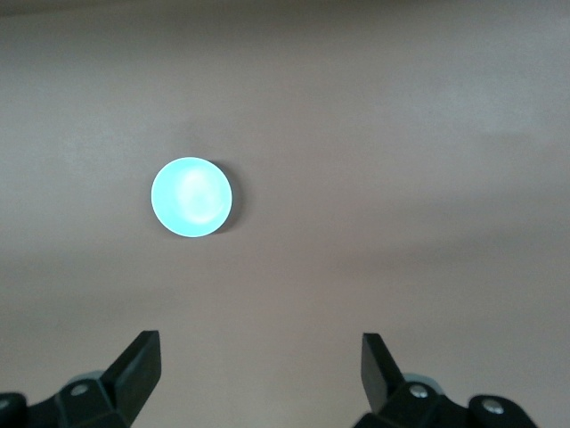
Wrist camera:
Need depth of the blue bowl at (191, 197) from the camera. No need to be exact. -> ~55 cm
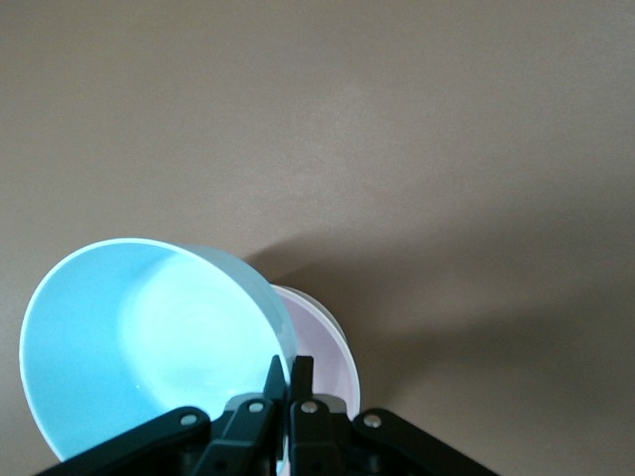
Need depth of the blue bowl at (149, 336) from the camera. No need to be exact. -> ~20 cm
